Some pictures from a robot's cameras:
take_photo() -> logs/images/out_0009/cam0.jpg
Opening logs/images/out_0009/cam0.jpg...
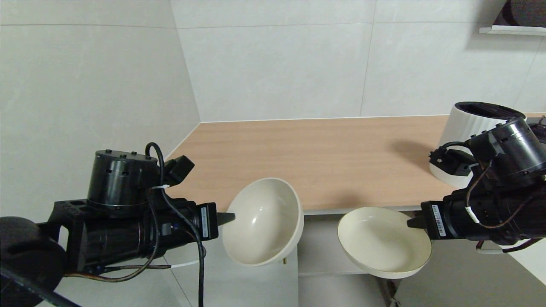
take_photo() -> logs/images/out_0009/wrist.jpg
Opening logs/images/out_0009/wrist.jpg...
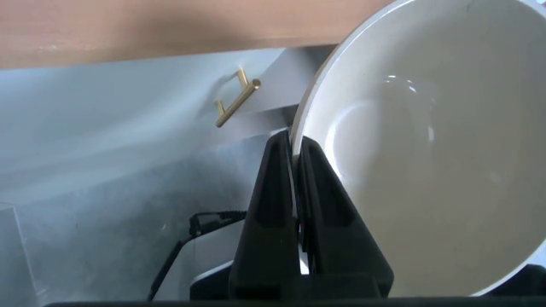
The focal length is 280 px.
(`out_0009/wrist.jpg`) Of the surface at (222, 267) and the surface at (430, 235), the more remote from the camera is the surface at (222, 267).
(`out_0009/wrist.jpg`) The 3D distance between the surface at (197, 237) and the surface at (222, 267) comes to 96 mm.
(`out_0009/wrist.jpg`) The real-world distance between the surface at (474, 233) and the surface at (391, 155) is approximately 68 mm.
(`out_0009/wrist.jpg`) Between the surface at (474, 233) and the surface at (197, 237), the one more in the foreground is the surface at (474, 233).
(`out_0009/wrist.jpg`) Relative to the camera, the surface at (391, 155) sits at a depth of 181 mm.
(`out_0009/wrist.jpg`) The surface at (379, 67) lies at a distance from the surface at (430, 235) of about 110 mm.
